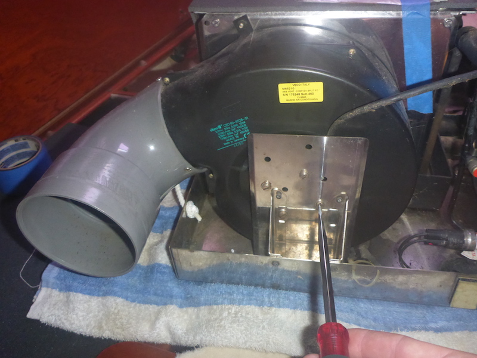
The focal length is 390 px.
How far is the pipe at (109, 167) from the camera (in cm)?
40.1
